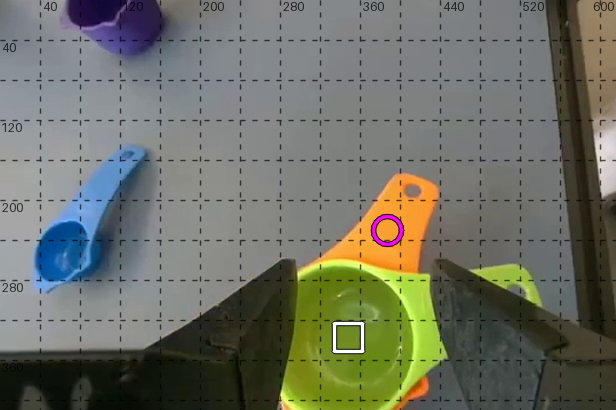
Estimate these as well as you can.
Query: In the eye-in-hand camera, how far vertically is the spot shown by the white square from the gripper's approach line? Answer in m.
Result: 0.09 down
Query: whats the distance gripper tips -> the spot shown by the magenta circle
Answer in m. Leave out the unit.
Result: 0.09
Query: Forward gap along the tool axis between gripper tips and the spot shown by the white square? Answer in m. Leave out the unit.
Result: 0.08
